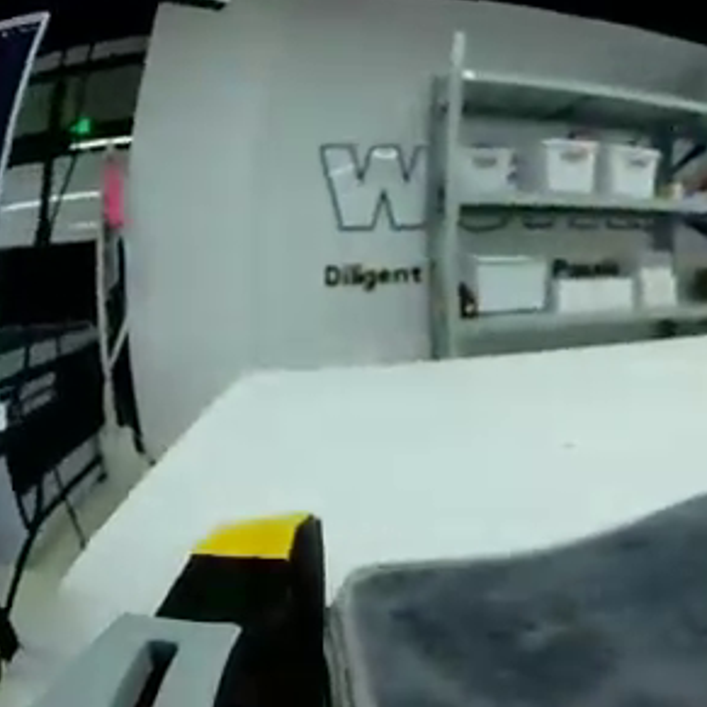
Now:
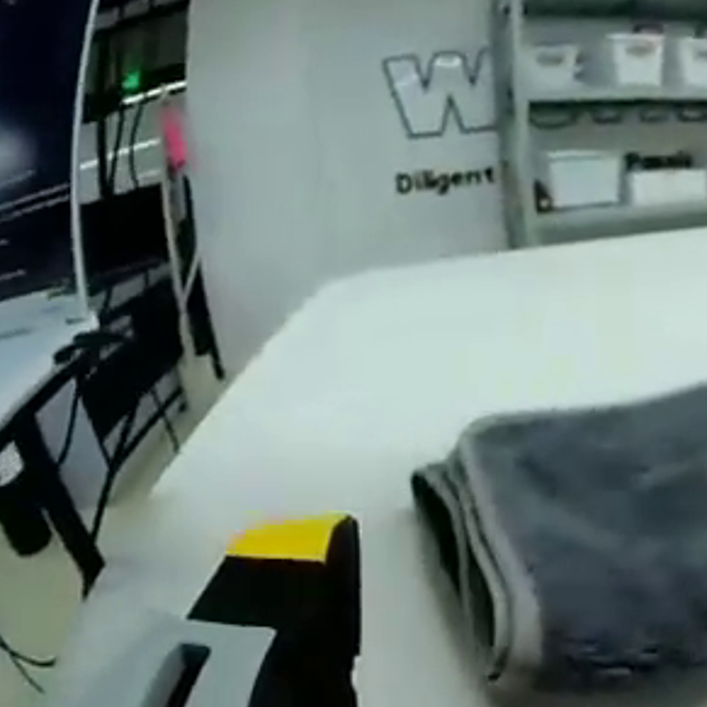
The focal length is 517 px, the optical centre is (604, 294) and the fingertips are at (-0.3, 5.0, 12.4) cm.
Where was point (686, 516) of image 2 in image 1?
[564, 682]
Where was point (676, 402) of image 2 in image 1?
[569, 555]
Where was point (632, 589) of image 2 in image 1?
out of view
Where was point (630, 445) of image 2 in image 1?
[519, 599]
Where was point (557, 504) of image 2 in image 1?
[431, 665]
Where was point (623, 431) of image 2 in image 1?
[513, 584]
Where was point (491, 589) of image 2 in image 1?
out of view
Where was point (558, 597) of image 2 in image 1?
out of view
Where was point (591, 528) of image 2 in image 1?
[463, 693]
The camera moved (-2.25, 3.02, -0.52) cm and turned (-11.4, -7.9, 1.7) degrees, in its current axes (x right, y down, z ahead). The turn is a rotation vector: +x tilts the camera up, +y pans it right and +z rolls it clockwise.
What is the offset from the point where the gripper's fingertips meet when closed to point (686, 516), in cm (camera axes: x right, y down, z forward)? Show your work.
In image 1: (564, 682)
Lens distortion: too large to triangulate
Depth by eye: about 19.8 cm
Right of the camera: about 3.4 cm
Down from the camera: about 9.2 cm
Offset = (right, down, depth) - fingertips = (3.4, 9.2, 19.8) - (-0.3, 5.0, 12.4) = (3.7, 4.2, 7.4) cm
Between the fingers? no
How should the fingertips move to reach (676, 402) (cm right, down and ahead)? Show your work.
In image 1: (569, 555)
Lens distortion: too large to triangulate
Depth by eye: about 30.4 cm
Right of the camera: about 4.4 cm
Down from the camera: about 6.4 cm
Offset = (right, down, depth) - fingertips = (4.4, 6.4, 30.4) - (-0.3, 5.0, 12.4) = (4.7, 1.4, 18.0) cm
Between the fingers? no
